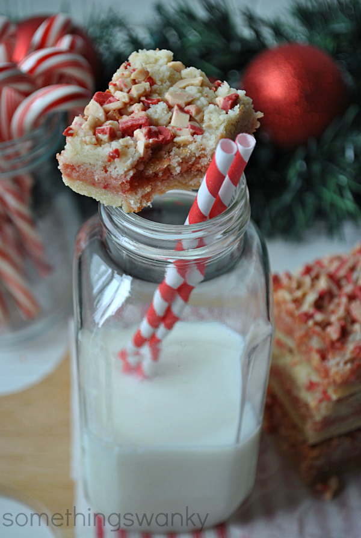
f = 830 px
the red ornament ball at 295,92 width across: 51 mm
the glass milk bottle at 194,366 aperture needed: 76 mm
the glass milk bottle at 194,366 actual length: 139 mm
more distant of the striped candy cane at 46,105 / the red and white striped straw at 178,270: the striped candy cane
